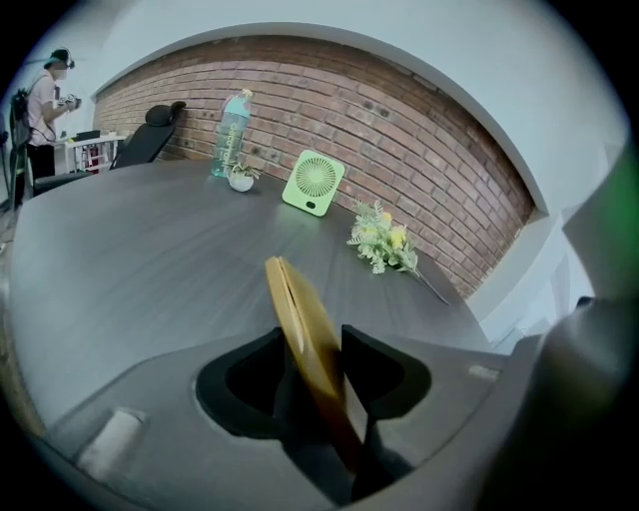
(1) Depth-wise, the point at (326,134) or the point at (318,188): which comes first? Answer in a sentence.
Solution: In the depth comparison of the point at (326,134) and the point at (318,188), the closer one is the point at (318,188).
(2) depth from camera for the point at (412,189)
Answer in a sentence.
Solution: Relative to the camera, the point at (412,189) sits at a depth of 56.6 cm.
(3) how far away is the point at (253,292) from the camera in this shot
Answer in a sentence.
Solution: The estimated depth of the point at (253,292) from the camera is 15.0 cm.
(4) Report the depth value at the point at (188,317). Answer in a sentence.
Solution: The z-distance from the camera to the point at (188,317) is 9.9 cm.
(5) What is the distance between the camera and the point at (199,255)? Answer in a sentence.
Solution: Relative to the camera, the point at (199,255) sits at a depth of 15.4 cm.
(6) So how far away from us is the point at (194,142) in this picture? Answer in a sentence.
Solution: The camera's distance to the point at (194,142) comes out to 60.0 cm.
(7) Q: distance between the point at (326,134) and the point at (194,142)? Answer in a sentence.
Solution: The segment joining the point at (326,134) and the point at (194,142) has a length of 76.9 cm.
